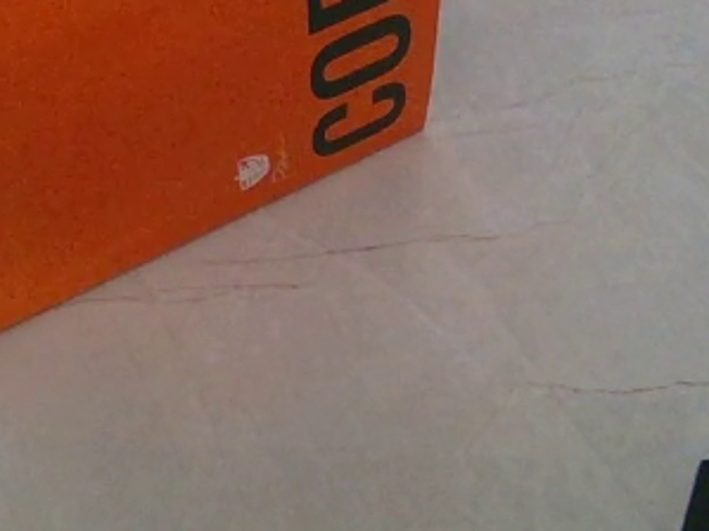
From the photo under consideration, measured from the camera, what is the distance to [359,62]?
0.576 feet

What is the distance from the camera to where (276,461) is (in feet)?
0.550

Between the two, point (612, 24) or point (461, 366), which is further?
point (612, 24)

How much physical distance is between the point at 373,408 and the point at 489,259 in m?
0.039

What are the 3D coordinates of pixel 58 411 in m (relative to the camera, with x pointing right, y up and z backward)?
(-0.055, -0.027, -0.171)

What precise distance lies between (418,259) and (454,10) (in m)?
0.073

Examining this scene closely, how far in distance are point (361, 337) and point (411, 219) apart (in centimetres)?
2.9

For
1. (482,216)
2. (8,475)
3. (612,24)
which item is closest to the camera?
(8,475)

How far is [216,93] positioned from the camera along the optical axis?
0.160 meters

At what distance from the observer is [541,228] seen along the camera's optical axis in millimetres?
195

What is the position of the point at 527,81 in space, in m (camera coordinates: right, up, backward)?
(0.039, 0.042, -0.216)

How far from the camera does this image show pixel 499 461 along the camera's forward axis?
16.9 centimetres

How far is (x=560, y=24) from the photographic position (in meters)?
0.226

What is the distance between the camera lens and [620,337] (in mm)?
182

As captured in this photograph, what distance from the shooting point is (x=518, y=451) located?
0.170 m

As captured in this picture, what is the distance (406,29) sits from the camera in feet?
0.576

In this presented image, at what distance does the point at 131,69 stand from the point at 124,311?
56mm

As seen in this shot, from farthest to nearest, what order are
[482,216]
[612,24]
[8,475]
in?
[612,24] → [482,216] → [8,475]

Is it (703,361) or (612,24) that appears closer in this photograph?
(703,361)

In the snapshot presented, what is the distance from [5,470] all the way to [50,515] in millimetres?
12

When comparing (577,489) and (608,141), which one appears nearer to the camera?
(577,489)

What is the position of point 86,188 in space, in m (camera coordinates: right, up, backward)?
(-0.047, 0.013, -0.159)

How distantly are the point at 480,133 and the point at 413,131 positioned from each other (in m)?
0.015
